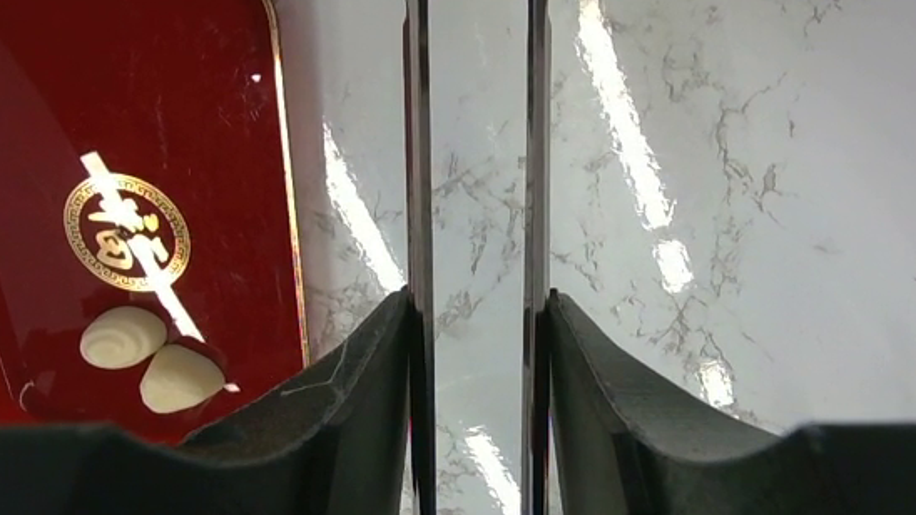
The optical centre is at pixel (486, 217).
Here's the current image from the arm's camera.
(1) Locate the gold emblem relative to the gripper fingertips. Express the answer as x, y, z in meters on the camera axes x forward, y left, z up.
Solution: (0.131, 0.153, 0.014)
